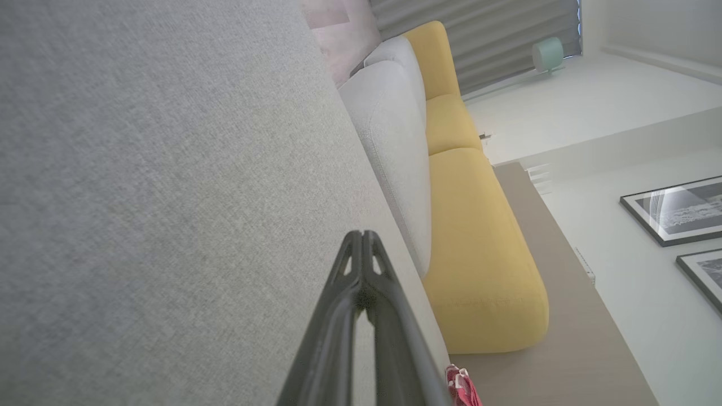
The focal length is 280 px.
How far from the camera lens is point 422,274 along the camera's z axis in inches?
34.63

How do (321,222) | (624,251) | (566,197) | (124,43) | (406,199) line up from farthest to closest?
1. (566,197)
2. (624,251)
3. (406,199)
4. (321,222)
5. (124,43)

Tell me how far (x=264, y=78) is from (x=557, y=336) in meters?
1.177

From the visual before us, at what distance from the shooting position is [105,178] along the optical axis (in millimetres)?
110

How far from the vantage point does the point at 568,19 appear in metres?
2.939

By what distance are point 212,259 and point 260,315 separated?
47 millimetres

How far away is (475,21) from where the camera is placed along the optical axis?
308.5cm

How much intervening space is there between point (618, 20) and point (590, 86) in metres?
1.229

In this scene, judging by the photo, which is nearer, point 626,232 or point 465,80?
point 626,232

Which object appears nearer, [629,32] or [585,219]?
[585,219]

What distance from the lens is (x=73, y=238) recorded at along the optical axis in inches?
3.87

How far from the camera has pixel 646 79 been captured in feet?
6.947

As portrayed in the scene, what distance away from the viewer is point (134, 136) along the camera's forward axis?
0.123 meters

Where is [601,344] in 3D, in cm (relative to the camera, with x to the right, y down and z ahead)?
(79.1, 42.6, 87.0)

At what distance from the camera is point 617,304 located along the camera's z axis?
3.903 ft

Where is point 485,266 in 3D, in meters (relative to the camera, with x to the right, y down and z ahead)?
(0.417, 0.171, 0.915)

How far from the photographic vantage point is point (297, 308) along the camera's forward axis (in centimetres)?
19.5

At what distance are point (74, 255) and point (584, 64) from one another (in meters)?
4.078

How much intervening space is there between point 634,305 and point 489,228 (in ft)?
2.632

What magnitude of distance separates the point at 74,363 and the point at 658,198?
2296 mm

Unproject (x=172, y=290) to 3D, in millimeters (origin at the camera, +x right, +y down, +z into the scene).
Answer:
(-88, 35, 126)

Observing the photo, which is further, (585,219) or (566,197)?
(566,197)

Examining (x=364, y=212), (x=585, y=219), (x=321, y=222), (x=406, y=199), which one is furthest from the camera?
(x=585, y=219)
